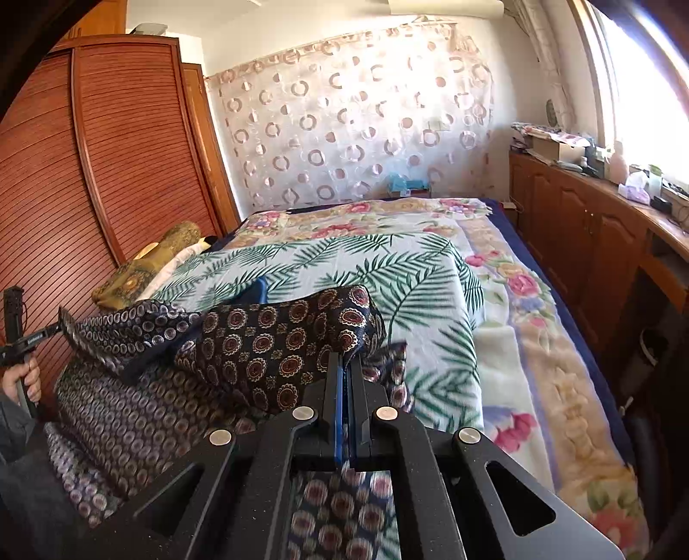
> So is the bed at (430, 276) further from the camera than 8 inches, would you say? (Y/N)
Y.
> So is the dark patterned garment at (274, 340) further from the camera than 3 inches, would you say? (Y/N)
Y.
> So is the spot at (459, 206) further from the camera than 35 inches, would you say? (Y/N)
Y.
> So is the spot at (267, 445) further from the camera than 3.5 inches, would you say? (Y/N)
N.
> So is the spot at (338, 195) further from the camera than 200 inches, would you say? (Y/N)
N.
> So is the spot at (529, 154) further from the camera than 20 inches, would you say? (Y/N)
Y.
